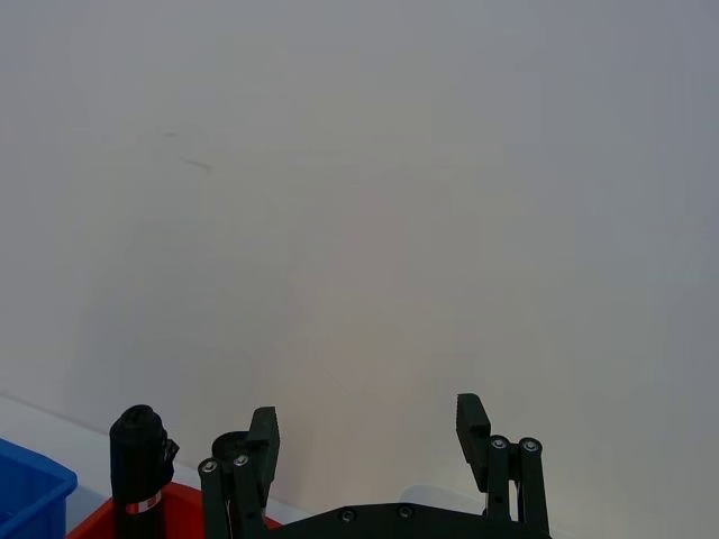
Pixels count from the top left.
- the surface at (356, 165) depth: 38.3 centimeters
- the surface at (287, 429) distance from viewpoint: 46.8 centimeters
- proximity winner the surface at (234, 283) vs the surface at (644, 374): the surface at (644, 374)
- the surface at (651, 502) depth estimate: 37.4 centimeters
